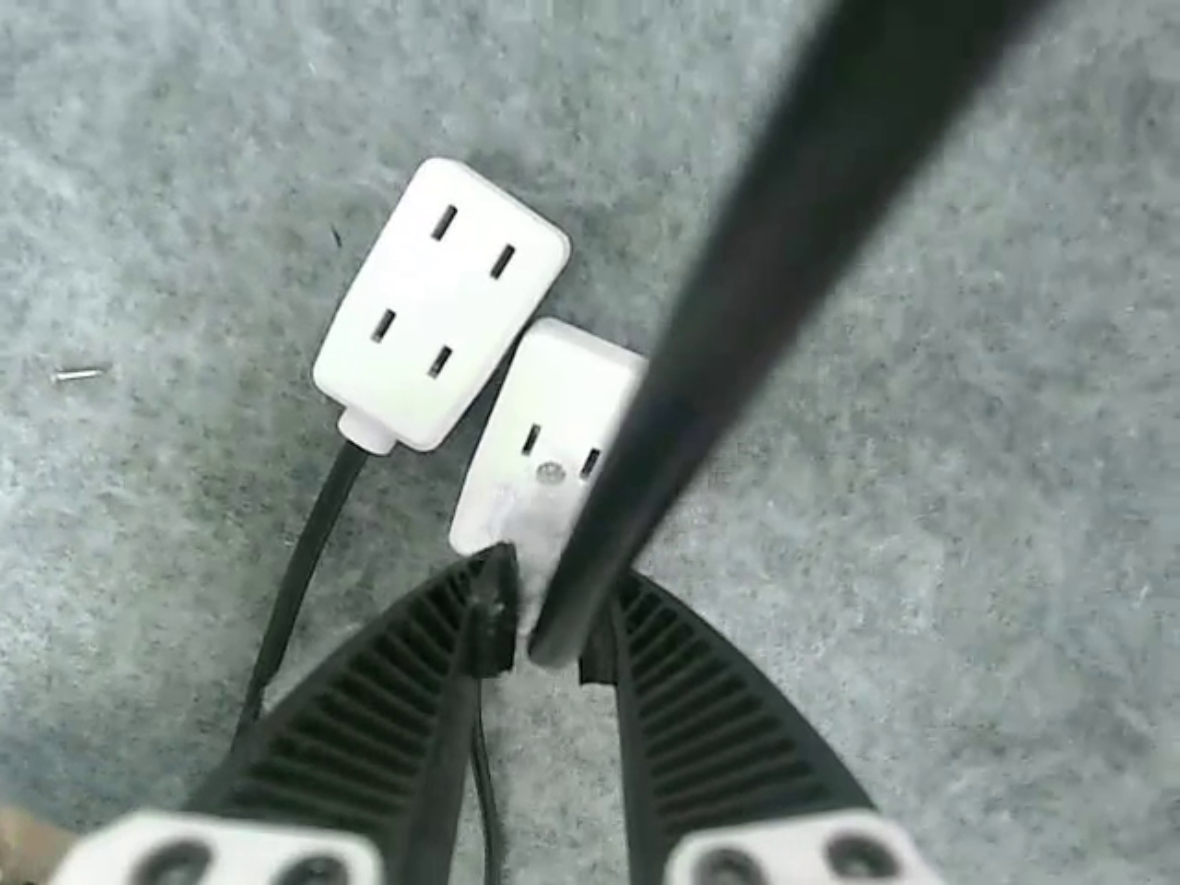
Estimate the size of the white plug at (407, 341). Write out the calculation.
Physical size ~ 5.8 cm
Opposite edges: (345, 434), (507, 194)
Apparent size = sqrt((507 - 345)**2 + (434 - 194)**2) = 290 px
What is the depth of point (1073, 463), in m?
0.174
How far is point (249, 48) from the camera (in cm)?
15.5
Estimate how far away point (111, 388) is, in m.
0.178
